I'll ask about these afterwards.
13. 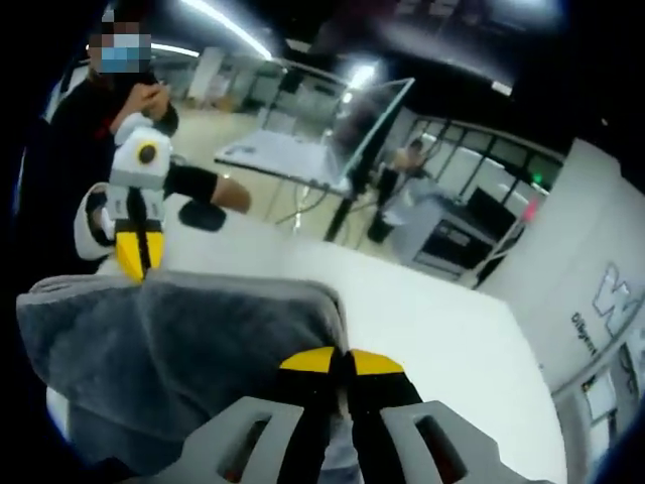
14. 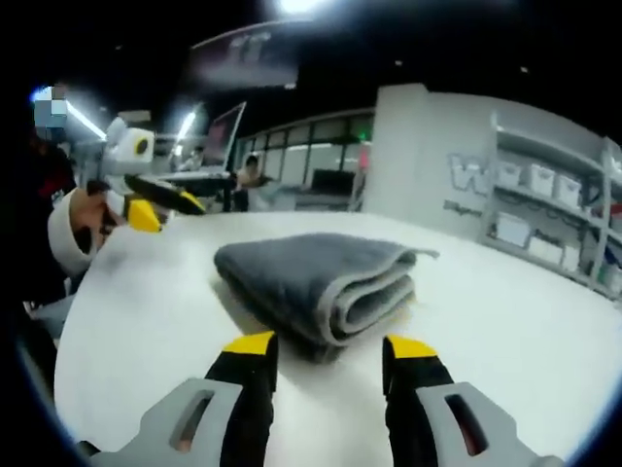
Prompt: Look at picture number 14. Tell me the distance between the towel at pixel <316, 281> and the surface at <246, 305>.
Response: 0.106 metres

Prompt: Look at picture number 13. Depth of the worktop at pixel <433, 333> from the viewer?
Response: 0.373 metres

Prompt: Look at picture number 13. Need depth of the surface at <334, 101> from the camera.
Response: 3.580 metres

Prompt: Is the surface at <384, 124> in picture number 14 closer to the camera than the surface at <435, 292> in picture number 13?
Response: No

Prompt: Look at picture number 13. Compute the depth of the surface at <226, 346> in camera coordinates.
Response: 0.121 metres

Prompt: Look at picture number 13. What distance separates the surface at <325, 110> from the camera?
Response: 3.667 metres

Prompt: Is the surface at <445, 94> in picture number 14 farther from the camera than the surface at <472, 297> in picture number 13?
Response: Yes

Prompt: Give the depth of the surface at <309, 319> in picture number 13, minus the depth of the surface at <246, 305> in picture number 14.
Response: -0.056 metres

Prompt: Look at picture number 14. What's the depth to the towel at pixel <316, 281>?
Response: 0.115 metres

